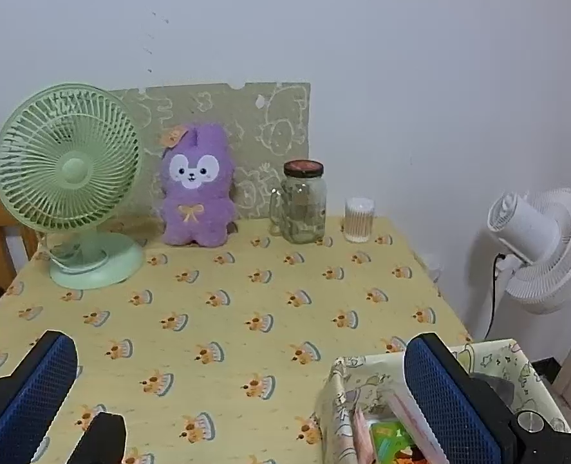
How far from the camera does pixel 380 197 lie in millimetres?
837

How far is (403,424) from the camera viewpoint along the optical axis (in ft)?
0.997

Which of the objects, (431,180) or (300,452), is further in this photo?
(431,180)

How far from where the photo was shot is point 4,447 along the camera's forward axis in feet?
0.189

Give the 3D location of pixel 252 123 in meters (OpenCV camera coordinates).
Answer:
(-0.062, -0.206, 0.736)

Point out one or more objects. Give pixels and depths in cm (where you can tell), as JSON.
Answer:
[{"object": "small cup", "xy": [359, 220], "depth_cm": 71.8}, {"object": "green fan", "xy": [69, 181], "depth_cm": 45.4}, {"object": "patterned board", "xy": [243, 117], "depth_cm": 72.9}, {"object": "table", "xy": [217, 361], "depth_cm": 45.2}, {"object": "purple plush toy", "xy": [195, 194], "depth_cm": 67.3}, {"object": "glass jar", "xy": [304, 201]}]

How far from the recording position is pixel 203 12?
63.0cm

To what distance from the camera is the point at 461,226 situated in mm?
896

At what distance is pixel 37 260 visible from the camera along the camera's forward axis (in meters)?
0.633

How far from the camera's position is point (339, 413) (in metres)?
0.281

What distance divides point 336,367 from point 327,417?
0.048 metres

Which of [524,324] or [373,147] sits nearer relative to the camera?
[373,147]

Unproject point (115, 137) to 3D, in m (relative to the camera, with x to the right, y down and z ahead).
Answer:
(-0.225, -0.127, 0.486)

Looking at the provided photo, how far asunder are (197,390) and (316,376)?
0.136 metres

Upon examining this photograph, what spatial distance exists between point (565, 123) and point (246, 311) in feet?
2.993

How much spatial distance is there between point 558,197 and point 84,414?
37.97 inches

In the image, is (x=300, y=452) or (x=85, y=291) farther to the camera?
(x=85, y=291)

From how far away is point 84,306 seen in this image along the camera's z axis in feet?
1.734
